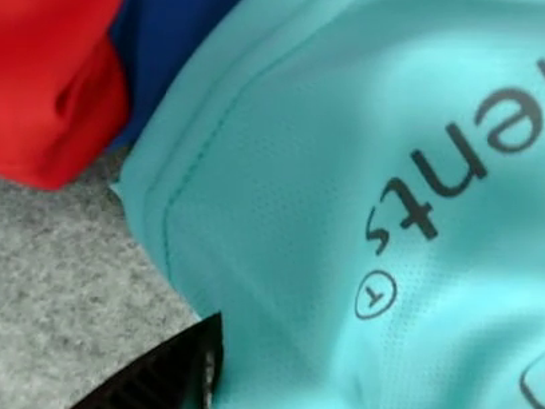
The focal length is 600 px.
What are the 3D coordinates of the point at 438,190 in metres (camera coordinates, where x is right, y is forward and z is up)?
(0.034, 0.125, 0.003)

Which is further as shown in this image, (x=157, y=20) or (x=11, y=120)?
(x=157, y=20)

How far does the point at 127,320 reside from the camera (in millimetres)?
143

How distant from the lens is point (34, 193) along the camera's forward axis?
0.461 feet

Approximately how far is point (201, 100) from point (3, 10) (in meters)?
0.04

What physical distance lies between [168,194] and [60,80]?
3.1 cm

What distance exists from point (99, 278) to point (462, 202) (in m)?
0.08

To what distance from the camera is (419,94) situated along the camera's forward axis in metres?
0.12

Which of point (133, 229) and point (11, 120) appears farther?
point (133, 229)

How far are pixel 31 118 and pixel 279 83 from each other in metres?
0.05

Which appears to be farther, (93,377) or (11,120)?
(93,377)

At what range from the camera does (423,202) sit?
0.12m

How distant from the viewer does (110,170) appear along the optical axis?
0.14 meters

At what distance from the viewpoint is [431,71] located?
125 mm

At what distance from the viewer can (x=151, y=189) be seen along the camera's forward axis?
0.426 ft

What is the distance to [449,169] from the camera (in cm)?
12.5

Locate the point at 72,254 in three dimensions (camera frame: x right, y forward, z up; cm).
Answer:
(-4.7, 14.2, -1.2)

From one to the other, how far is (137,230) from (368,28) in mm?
65

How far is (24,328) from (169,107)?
0.06 meters

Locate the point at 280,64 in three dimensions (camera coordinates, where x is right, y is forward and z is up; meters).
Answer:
(0.002, 0.126, 0.029)

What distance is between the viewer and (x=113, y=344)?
14.3 cm
